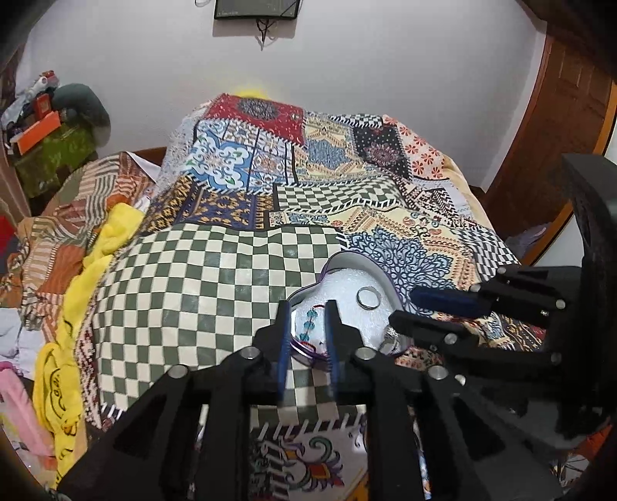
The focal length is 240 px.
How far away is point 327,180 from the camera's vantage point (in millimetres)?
423

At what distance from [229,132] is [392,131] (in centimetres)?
46.6

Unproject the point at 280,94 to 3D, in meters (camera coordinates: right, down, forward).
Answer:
(-0.158, -0.833, 1.085)

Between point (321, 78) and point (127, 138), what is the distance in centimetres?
120.4

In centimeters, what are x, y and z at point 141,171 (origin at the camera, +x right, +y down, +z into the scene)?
(-56.4, -26.0, 62.2)

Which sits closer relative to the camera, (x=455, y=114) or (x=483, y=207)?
(x=455, y=114)

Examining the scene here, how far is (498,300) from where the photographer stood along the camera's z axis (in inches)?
4.25

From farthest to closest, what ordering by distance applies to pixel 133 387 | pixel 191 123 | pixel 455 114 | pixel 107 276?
pixel 455 114, pixel 191 123, pixel 107 276, pixel 133 387

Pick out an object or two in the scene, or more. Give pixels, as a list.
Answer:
- bracelet (311, 322)
- wooden door (555, 127)

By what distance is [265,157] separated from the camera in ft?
1.39

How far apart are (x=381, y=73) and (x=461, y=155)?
0.98 meters

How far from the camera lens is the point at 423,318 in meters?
0.12

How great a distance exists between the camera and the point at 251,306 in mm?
188

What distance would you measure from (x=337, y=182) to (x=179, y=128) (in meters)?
0.38

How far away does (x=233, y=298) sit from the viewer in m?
0.19

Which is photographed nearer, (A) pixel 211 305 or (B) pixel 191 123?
(A) pixel 211 305

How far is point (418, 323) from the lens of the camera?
4.86 inches

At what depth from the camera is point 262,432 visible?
0.12 m
